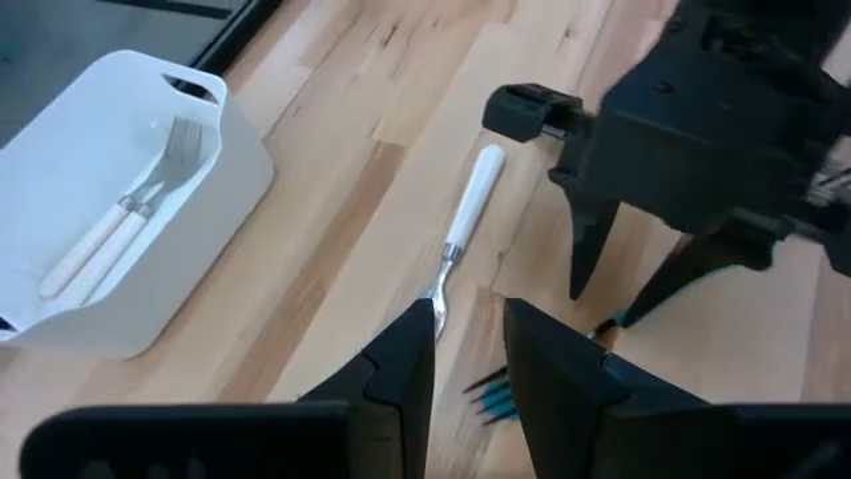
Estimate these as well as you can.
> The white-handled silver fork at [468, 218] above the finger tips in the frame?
Yes.
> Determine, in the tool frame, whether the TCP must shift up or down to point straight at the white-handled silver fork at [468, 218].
Go down.
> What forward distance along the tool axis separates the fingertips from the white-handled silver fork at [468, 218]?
About 0.179 meters, forward only.
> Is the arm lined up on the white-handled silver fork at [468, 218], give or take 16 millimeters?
No
